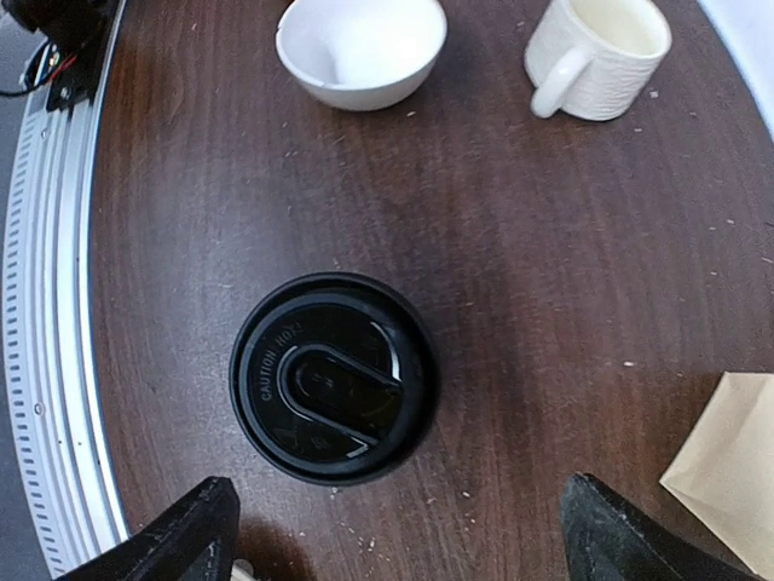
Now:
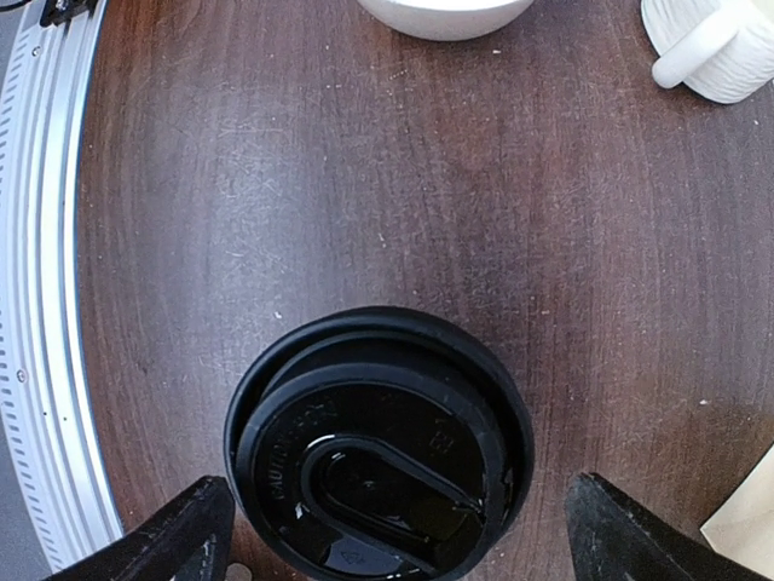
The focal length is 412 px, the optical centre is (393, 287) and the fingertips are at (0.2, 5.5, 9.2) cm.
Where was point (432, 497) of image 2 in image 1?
[371, 387]
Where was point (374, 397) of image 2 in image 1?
[324, 316]
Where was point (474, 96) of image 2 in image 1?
[396, 149]
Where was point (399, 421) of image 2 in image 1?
[341, 330]
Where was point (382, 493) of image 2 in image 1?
[337, 389]
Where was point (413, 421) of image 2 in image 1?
[349, 329]
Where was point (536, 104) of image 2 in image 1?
[444, 148]
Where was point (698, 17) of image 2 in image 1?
[560, 56]
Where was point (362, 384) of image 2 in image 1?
[315, 307]
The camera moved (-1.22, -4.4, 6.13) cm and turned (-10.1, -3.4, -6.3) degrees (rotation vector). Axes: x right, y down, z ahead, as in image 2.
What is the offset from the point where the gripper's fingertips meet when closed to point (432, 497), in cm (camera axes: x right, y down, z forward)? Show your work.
Same point in image 1: (371, 387)
Lens distortion: too large to triangulate
Depth ≈ 9.3 cm
Right of the camera ≈ 1.0 cm
Down from the camera ≈ 5.2 cm
From the fingertips = (right, down, depth) - fingertips = (1.0, 5.2, 9.3) - (0.2, 5.5, 9.2) = (0.8, -0.3, 0.1) cm
If I closed now, would that point be between the fingertips? yes
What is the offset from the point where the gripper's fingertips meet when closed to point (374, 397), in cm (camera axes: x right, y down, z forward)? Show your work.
Same point in image 1: (324, 316)
Lens distortion: small
Corrected for the turn = (324, 316) rotated by (10.1, 3.4, 6.3) degrees = (350, 237)
Disparity in y = 237 - 397 = -160 px
Pixels from centre = 237 - 287 = -50 px
Depth = (focal length * move down - pixels from centre * move ahead) / disparity = (412 * (-4.4) - (-50) * 6.13) / (-160) = (-1812.8 - (-306.5)) / (-160) = -1506.3 / (-160) = 9.4 cm
Right of the camera = (x - centre x) * depth / focal length = (374 - 393) * 9.4 / 412 = -0.4 cm
Down from the camera = (y - centre y) * depth / focal length = (397 - 287) * 9.4 / 412 = 2.5 cm
From the fingertips = (right, down, depth) - fingertips = (-0.4, 2.5, 9.4) - (0.2, 5.5, 9.2) = (-0.6, -3.0, 0.2) cm
If I closed now, would that point be between the fingertips? no
